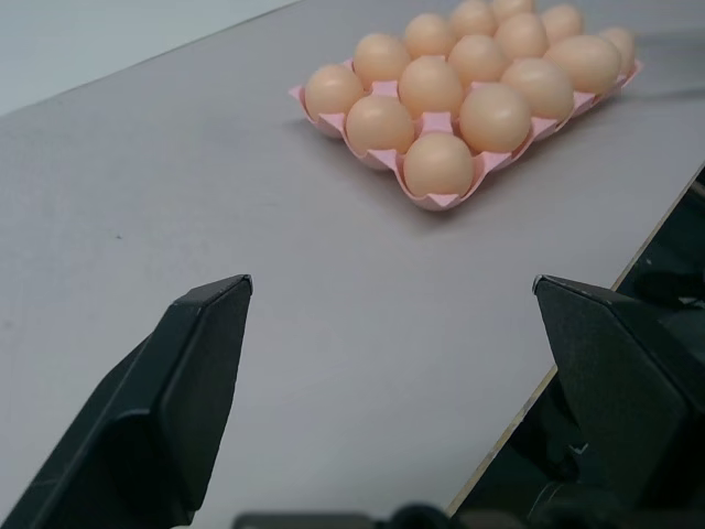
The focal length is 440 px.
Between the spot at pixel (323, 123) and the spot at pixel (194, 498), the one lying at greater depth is the spot at pixel (323, 123).
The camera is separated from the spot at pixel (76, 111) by 29.7cm.
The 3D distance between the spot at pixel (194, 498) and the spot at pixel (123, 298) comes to 16.4cm.
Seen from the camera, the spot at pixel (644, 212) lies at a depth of 25.2cm.
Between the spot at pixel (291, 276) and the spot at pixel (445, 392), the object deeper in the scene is the spot at pixel (291, 276).
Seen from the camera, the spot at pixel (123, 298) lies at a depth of 20.7cm.
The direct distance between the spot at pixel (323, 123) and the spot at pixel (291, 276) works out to 10.2cm.
